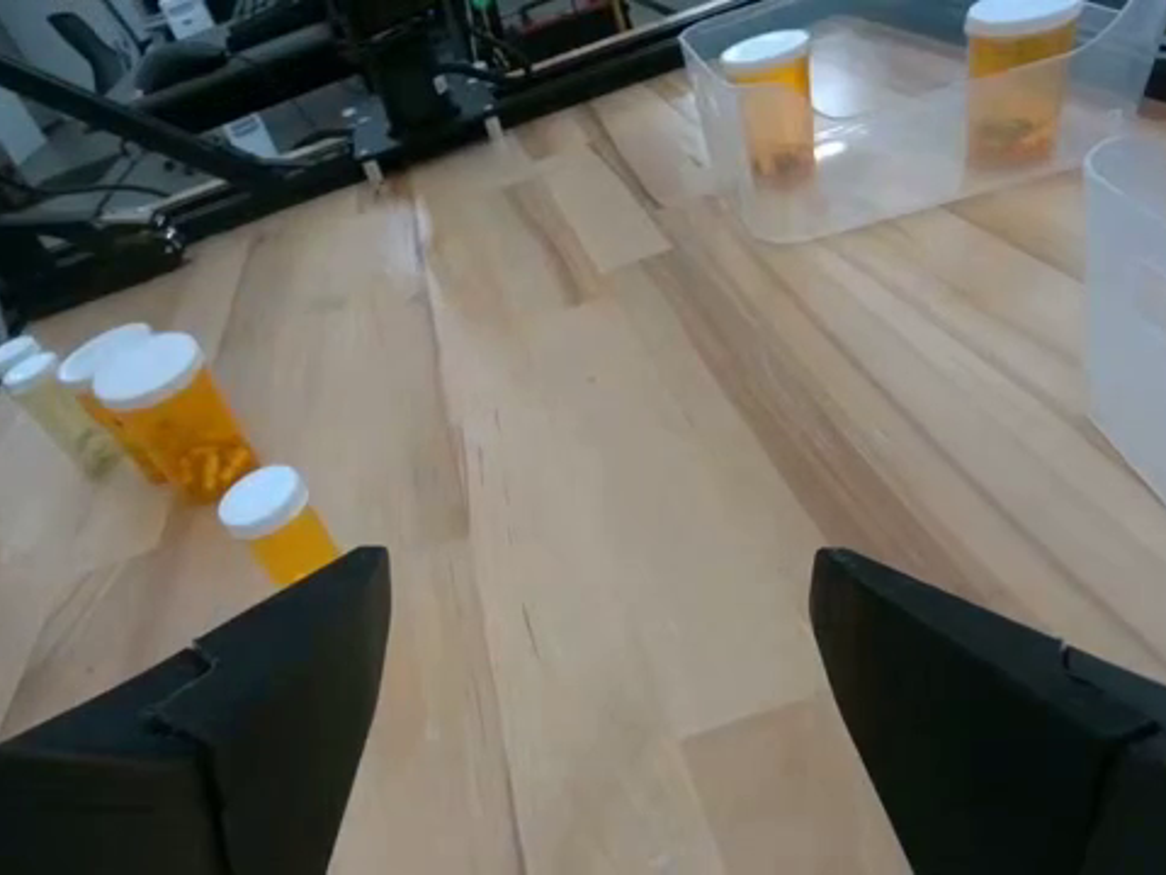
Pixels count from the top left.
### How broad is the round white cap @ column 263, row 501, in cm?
2.6 cm

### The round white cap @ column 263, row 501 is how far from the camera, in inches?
9.4 in

